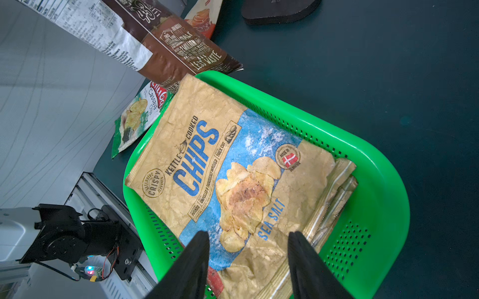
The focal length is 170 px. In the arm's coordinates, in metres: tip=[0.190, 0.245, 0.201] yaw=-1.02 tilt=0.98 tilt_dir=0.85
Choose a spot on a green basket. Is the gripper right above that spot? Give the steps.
Green basket: at (365, 243)
Spot straight below the gripper: (297, 236)
Gap right in the picture ≈ 0.075 m
Gap up in the picture ≈ -0.005 m
Picture right, in the arm's axes = (cos(yaw), sin(yaw)) = (cos(-1.02), sin(-1.02)) = (0.523, -0.852)
Picture up, in the arm's axes = (-sin(yaw), cos(yaw)) = (0.852, 0.523)
Move = gap right · picture right + gap up · picture up = 0.075 · (0.523, -0.852) + (-0.005) · (0.852, 0.523) = (0.035, -0.067) m
Goal = tip + move = (0.190, 0.245) + (0.035, -0.067) = (0.225, 0.178) m
Length of the move = √(0.035² + (-0.067)²) = 0.076 m
Lined up (within 0.02 m)? 0.076 ≥ 0.02, so no
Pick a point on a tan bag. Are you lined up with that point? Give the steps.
Tan bag: at (228, 177)
Spot straight below the gripper: (297, 236)
Gap right in the picture ≈ -0.075 m
Gap up in the picture ≈ 0.072 m
Picture right, in the arm's axes = (cos(yaw), sin(yaw)) = (cos(-1.02), sin(-1.02)) = (0.523, -0.852)
Picture up, in the arm's axes = (-sin(yaw), cos(yaw)) = (0.852, 0.523)
Move = gap right · picture right + gap up · picture up = -0.075 · (0.523, -0.852) + 0.072 · (0.852, 0.523) = (0.022, 0.102) m
Goal = tip + move = (0.190, 0.245) + (0.022, 0.102) = (0.212, 0.347) m
Length of the move = √(0.022² + 0.102²) = 0.104 m
Lined up (within 0.02 m)? 0.104 ≥ 0.02, so no
